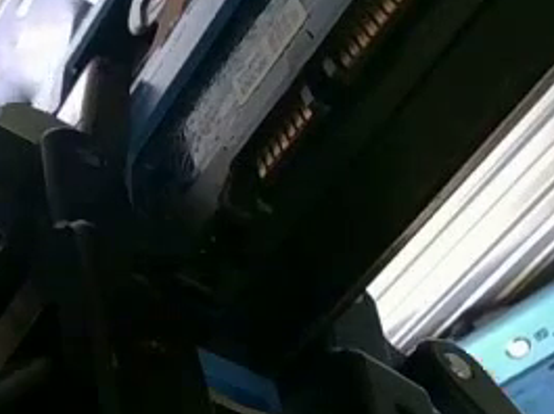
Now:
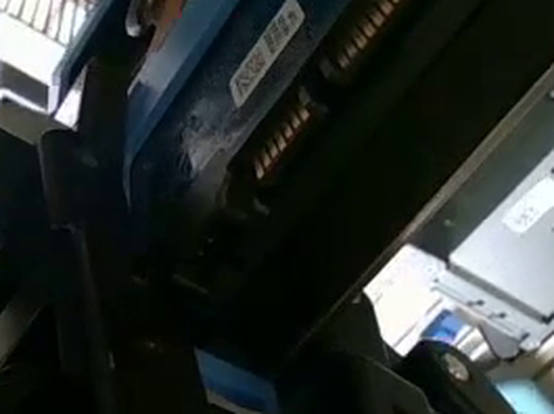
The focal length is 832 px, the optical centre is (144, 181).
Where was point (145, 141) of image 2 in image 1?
moved
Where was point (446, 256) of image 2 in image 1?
out of view
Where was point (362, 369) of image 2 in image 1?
on the gripper
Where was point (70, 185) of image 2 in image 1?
on the gripper
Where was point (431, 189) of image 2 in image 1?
on the gripper
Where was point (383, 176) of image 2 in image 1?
on the gripper
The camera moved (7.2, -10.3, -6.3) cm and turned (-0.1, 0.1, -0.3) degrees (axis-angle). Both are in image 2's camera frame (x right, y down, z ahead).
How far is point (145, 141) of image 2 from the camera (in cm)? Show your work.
In image 1: it moved, so can't triangulate
Depth by eye ≈ 13.5 cm
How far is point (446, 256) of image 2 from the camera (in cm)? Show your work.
In image 1: out of view, so can't triangulate
Depth by eye ≈ 36.7 cm
